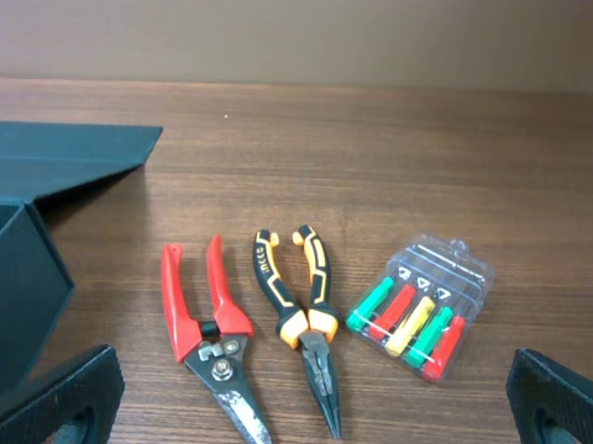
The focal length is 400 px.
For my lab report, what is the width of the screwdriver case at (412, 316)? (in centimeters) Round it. Somewhere near 7 centimeters.
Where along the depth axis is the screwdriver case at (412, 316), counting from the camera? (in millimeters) Its depth is about 277 millimeters.
